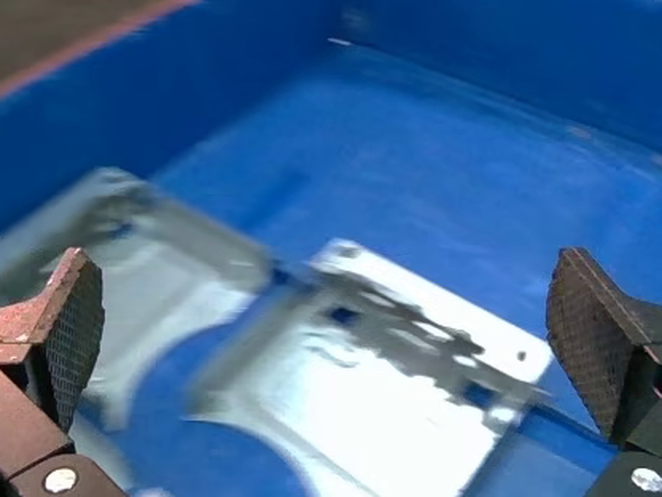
the spot at column 314, row 83 distance from lens: 481 mm
the spot at column 516, row 402 depth: 287 mm
depth to the spot at column 56, row 338: 115 mm
the spot at column 435, row 53 depth (from camera): 493 mm
nearest to cam (the spot at column 422, row 190|the spot at column 7, row 301): The spot at column 7, row 301
the spot at column 166, row 367 distance from viewpoint: 306 mm
